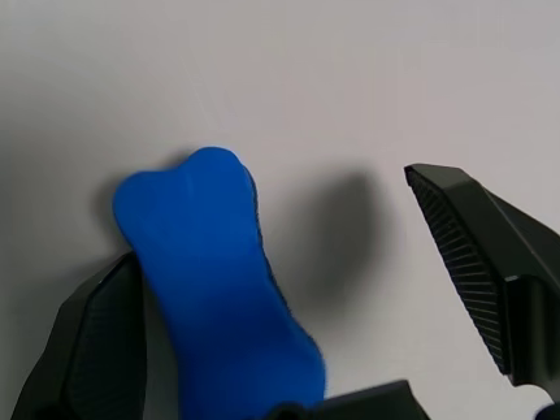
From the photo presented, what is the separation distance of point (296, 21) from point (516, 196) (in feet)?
0.286

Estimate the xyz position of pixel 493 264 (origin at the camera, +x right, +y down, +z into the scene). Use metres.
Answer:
(0.035, 0.009, 0.086)

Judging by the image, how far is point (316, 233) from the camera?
0.150 m

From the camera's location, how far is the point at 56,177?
0.136m

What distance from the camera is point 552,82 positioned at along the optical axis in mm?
170

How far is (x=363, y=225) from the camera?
0.501 feet

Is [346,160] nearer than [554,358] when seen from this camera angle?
No

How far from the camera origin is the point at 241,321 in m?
0.128

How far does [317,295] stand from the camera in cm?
14.9

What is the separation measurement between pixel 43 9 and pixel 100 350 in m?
0.099

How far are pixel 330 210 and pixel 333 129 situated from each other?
0.024 m

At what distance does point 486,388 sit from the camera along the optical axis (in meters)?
0.157

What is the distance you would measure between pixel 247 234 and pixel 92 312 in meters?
0.046

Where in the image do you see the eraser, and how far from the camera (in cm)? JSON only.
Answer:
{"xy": [216, 277], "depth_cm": 12.9}

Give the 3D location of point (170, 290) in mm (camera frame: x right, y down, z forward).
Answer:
(-27, 20, 127)

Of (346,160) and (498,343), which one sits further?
(346,160)

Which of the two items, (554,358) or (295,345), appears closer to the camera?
(554,358)

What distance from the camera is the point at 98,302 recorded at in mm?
101
